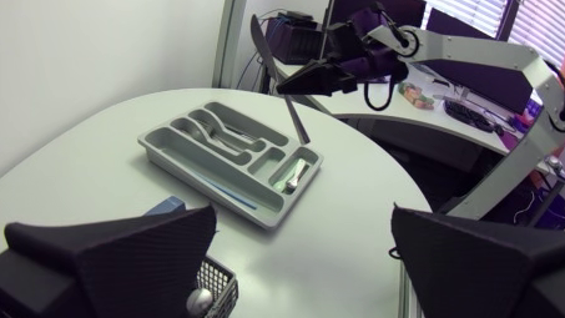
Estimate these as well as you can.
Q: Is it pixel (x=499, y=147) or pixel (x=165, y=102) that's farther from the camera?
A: pixel (x=499, y=147)
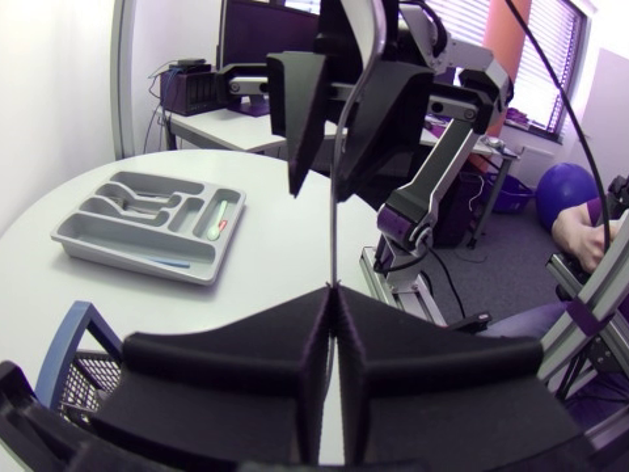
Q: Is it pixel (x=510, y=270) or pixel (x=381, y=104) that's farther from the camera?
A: pixel (x=510, y=270)
